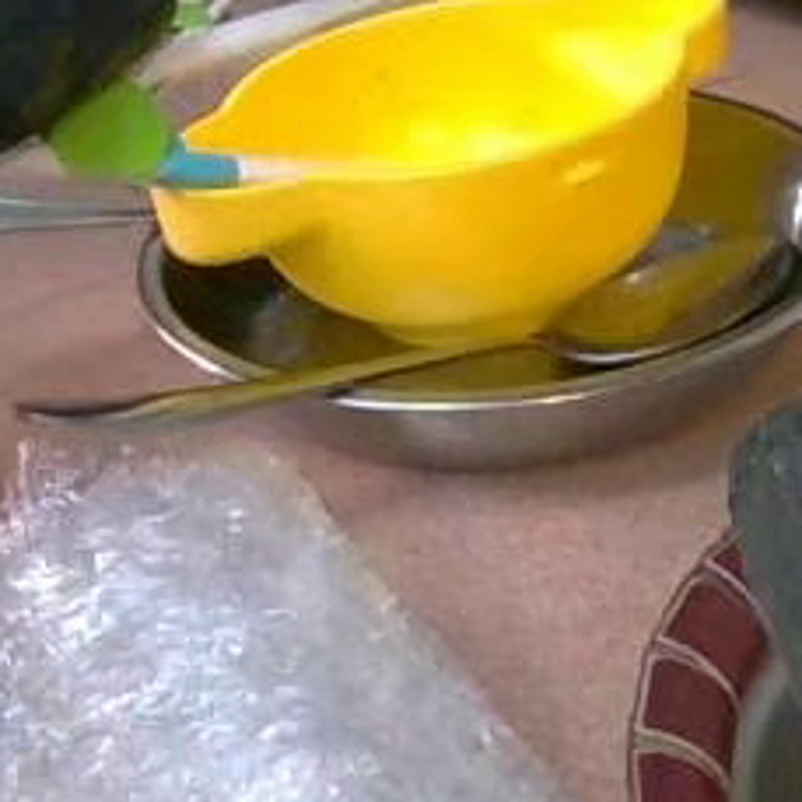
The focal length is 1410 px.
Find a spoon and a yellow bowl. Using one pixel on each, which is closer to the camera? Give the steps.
Spoon: at (674, 299), depth ≈ 29.6 cm
Yellow bowl: at (495, 173), depth ≈ 26.7 cm
Compare the depths: 26.7 < 29.6
Closer to the camera: yellow bowl
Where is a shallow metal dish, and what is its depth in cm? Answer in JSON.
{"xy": [758, 173], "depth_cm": 31.3}
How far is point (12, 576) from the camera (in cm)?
24.0
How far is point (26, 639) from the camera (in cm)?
22.2
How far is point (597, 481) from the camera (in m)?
0.272
